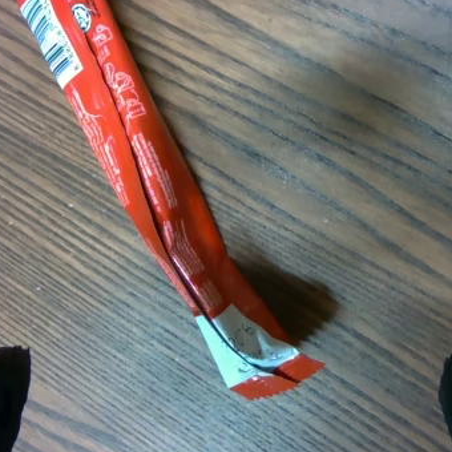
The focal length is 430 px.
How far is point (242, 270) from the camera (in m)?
0.139
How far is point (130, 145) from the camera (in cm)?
12.7
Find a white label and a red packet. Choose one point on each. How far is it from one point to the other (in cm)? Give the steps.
White label: at (247, 352), depth ≈ 11.9 cm
Red packet: at (64, 8), depth ≈ 12.7 cm
Offset across the image ≈ 11.3 cm
Depth offset = 12.7 − 11.9 = 0.8 cm
Straight-line distance = √(offset across the image² + depth offset²) = √(11.3² + 0.8²) = 11.3 cm
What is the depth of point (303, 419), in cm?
14.3
